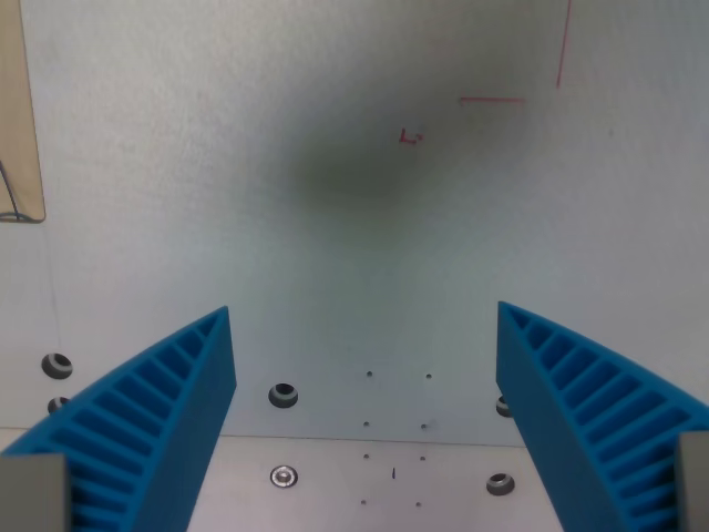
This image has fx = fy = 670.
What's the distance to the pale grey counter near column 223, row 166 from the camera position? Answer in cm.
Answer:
39.4 centimetres.
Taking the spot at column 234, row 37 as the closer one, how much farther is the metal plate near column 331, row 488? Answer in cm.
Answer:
13.3 centimetres.
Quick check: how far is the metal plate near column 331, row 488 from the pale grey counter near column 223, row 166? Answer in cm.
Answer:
25.0 centimetres.
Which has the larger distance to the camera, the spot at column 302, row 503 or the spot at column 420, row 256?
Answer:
The spot at column 302, row 503.
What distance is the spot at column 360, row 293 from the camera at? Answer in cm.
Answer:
43.0 centimetres.
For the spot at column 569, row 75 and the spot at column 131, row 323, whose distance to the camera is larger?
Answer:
The spot at column 131, row 323.
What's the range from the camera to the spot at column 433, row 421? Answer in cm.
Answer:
47.4 centimetres.
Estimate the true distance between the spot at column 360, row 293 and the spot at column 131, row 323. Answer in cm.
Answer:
14.9 centimetres.
